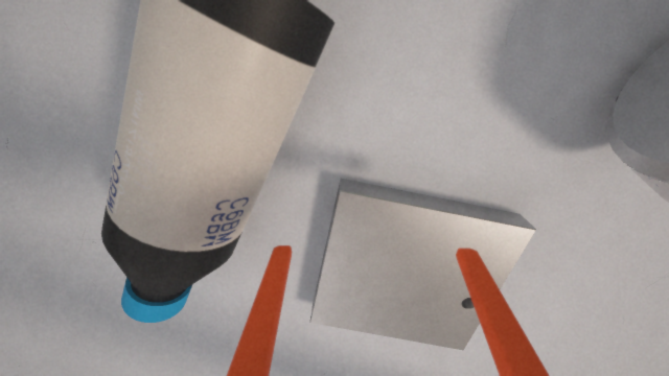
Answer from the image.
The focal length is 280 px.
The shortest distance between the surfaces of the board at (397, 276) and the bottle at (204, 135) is 3.3 centimeters.
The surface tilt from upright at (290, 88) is 28 degrees.
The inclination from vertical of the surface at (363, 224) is 90 degrees.
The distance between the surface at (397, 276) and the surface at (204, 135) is 11.7 centimeters.
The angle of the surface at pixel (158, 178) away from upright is 88 degrees.
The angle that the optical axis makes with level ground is 65 degrees.
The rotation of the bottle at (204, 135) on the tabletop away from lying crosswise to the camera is 63 degrees.
